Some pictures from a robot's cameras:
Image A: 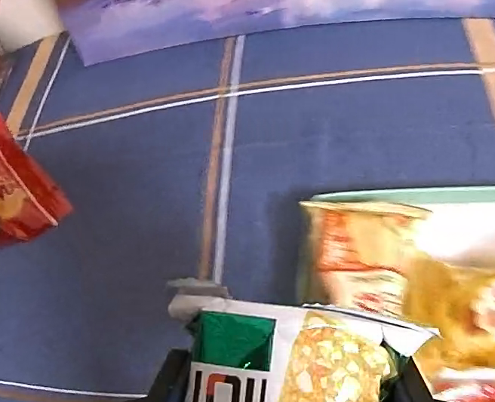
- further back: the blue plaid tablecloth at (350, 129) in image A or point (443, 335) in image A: blue plaid tablecloth at (350, 129) in image A
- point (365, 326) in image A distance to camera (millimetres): 100
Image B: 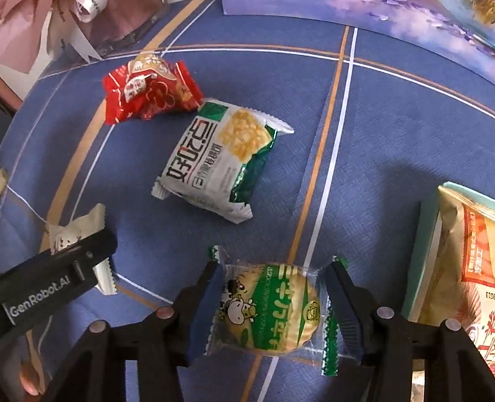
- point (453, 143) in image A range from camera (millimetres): 286
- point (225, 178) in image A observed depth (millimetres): 318
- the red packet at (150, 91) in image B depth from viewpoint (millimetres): 159
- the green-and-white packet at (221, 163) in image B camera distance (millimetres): 134
